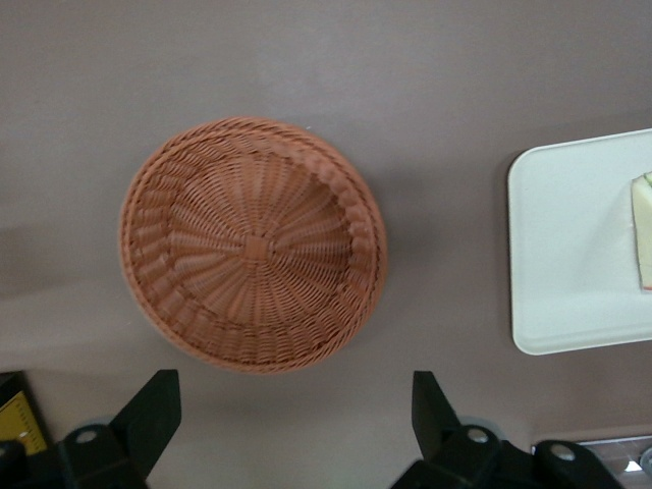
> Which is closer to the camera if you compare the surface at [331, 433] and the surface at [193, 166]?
The surface at [193, 166], I think.
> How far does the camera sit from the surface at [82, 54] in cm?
About 42.2 centimetres.
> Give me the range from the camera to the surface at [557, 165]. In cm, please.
44.6 centimetres or so.
